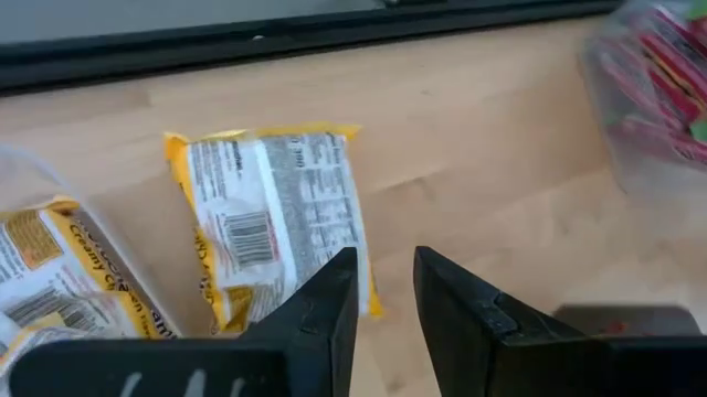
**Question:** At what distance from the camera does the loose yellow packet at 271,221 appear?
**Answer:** about 8.1 inches

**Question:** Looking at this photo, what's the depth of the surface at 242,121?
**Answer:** about 9.5 inches

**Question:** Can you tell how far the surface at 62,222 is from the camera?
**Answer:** about 6.7 inches

